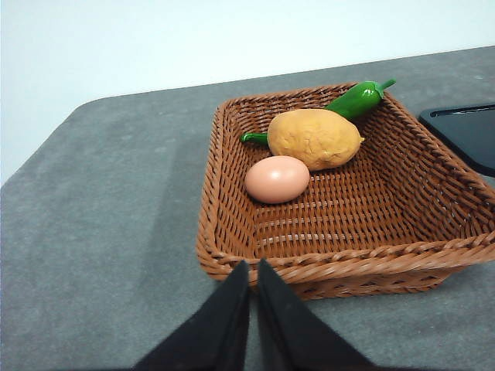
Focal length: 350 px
[request] the brown wicker basket vs the green chili pepper at (365,94), which is further away
Reply in plain English.
[reply] Of the brown wicker basket and the green chili pepper at (365,94), the one with the larger depth is the green chili pepper.
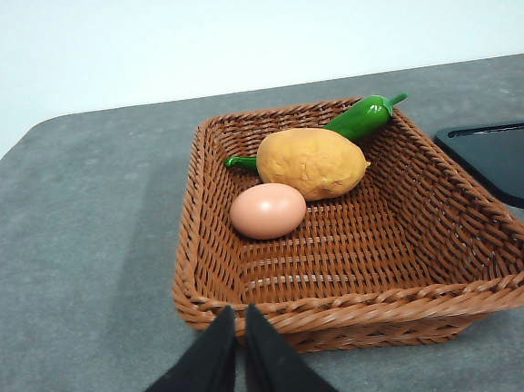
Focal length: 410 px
[request] the green chili pepper at (371,111) vs the pale pink egg-shaped fruit, which is further away
Reply in plain English.
[reply] Of the green chili pepper at (371,111) and the pale pink egg-shaped fruit, the one with the larger depth is the green chili pepper.
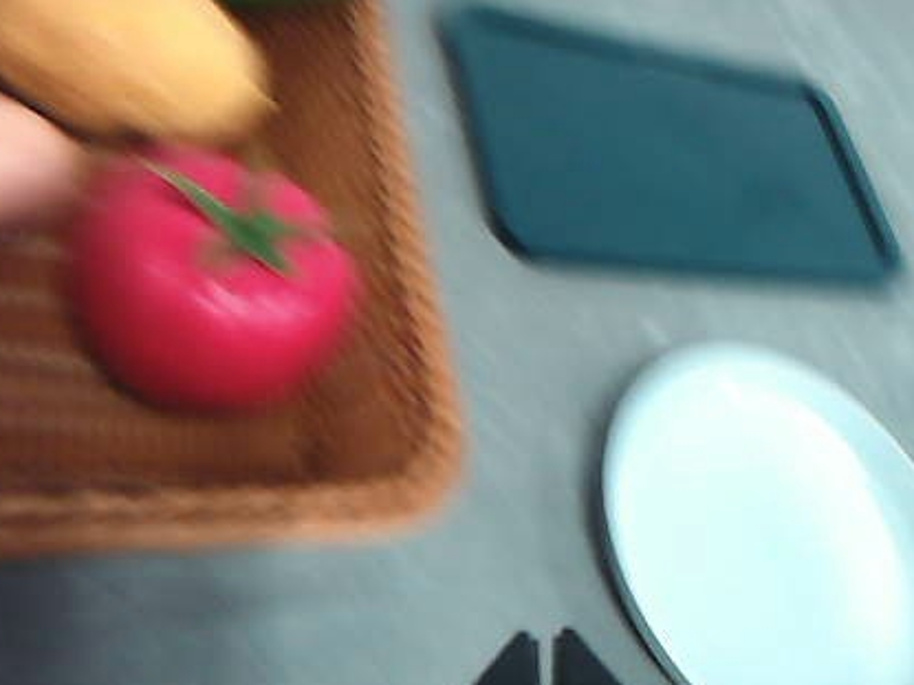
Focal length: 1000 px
[request] the tomato vs the white plate at (791,573), which is further away
Reply in plain English.
[reply] Of the tomato and the white plate at (791,573), the one with the larger depth is the white plate.
